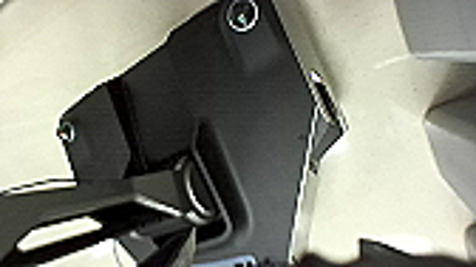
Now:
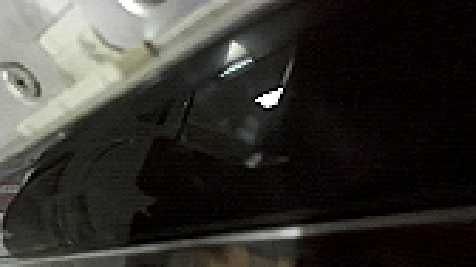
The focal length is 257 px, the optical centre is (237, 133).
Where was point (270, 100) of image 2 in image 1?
out of view
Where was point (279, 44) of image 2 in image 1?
out of view
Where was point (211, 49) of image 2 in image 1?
out of view
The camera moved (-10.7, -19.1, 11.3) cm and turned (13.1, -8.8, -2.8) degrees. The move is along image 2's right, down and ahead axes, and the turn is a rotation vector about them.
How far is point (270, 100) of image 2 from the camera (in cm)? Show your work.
In image 1: out of view, so can't triangulate
Estimated depth ≈ 9.0 cm
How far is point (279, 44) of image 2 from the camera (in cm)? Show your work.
In image 1: out of view, so can't triangulate
Estimated depth ≈ 8.3 cm
